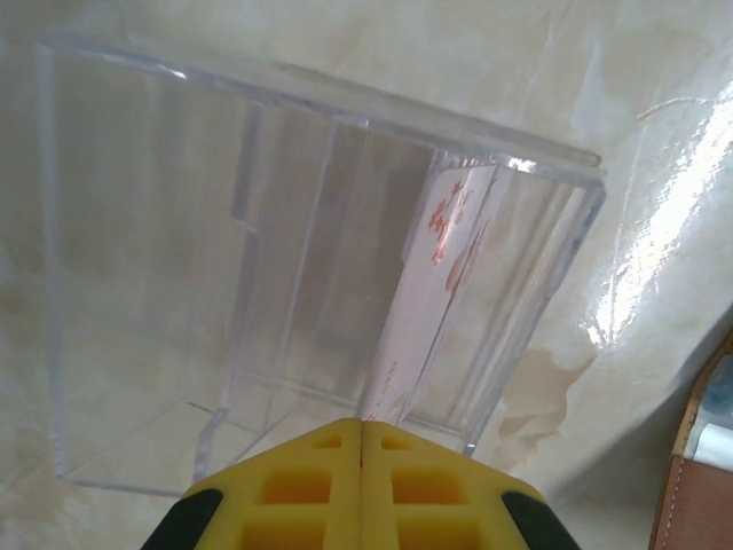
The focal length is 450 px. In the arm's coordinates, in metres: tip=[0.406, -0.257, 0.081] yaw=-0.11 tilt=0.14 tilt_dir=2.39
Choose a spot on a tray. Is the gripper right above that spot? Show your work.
Tray: at (344, 93)
Going straight down, the gripper lands at: (383, 312)
Offset right in the image: about -0.013 m
Offset up in the image: about 0.069 m
Image right, in the arm's axes = (cos(yaw), sin(yaw)) = (cos(-0.11), sin(-0.11)) = (0.994, -0.110)
Image up, in the arm's axes = (-sin(yaw), cos(yaw)) = (0.110, 0.994)
Move = offset right * image right + offset up * image up = -0.013 * (0.994, -0.110) + 0.069 * (0.110, 0.994) = (-0.005, 0.070) m
Target = tip + move = (0.406, -0.257) + (-0.005, 0.070) = (0.401, -0.187) m
Length of the move = sqrt((-0.005)^2 + 0.070^2) = 0.070 m
Lined up (within 0.02 m)? 0.070 >= 0.02, so no
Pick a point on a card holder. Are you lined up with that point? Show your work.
Card holder: at (699, 504)
Going straight down, the gripper lands at: (383, 312)
Offset right in the image: about 0.107 m
Offset up in the image: about -0.057 m
Image right, in the arm's axes = (cos(yaw), sin(yaw)) = (cos(-0.11), sin(-0.11)) = (0.994, -0.110)
Image up, in the arm's axes = (-sin(yaw), cos(yaw)) = (0.110, 0.994)
Move = offset right * image right + offset up * image up = 0.107 * (0.994, -0.110) + (-0.057) * (0.110, 0.994) = (0.100, -0.068) m
Target = tip + move = (0.406, -0.257) + (0.100, -0.068) = (0.506, -0.325) m
Length of the move = sqrt(0.100^2 + (-0.068)^2) = 0.121 m
Lined up (within 0.02 m)? 0.121 >= 0.02, so no
